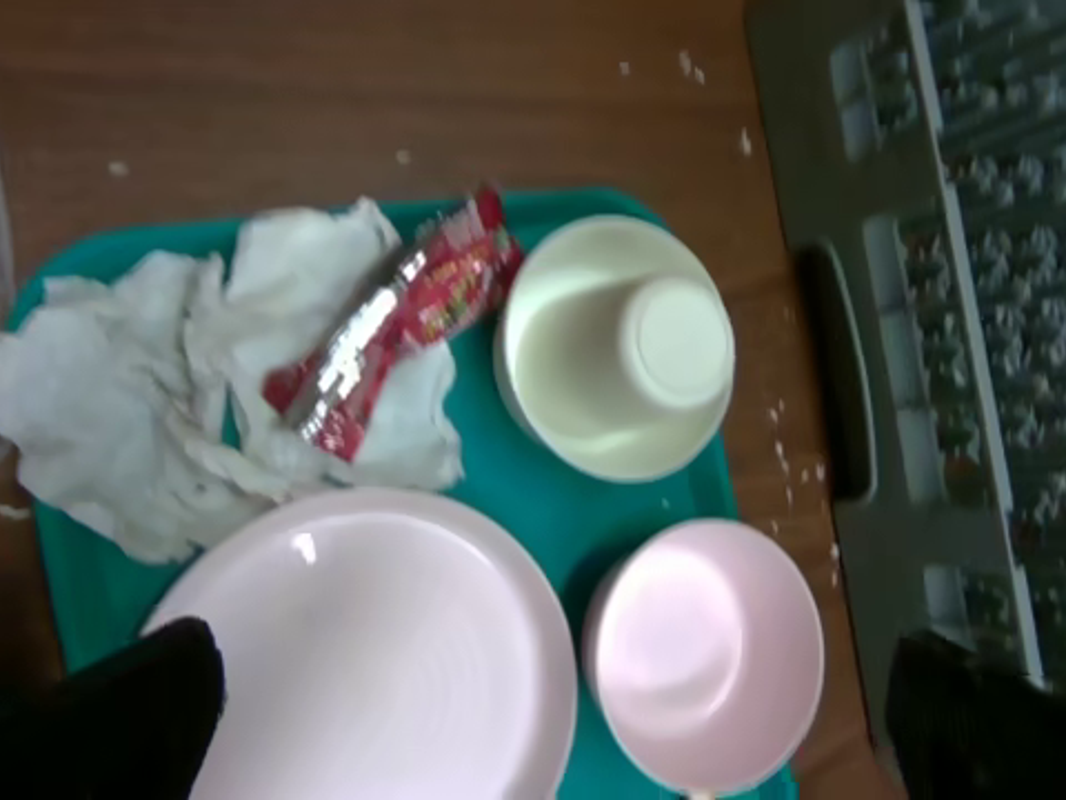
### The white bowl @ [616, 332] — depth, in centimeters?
Roughly 28.7 centimeters

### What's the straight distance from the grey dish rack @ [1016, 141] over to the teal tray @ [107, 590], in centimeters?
Roughly 60.2 centimeters

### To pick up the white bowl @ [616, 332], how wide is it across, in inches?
Roughly 4.0 inches

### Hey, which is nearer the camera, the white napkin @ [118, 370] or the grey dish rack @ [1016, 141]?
The white napkin

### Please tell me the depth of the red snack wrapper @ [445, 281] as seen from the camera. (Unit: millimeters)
Roughly 309 millimeters

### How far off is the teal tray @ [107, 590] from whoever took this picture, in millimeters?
Roughly 274 millimeters

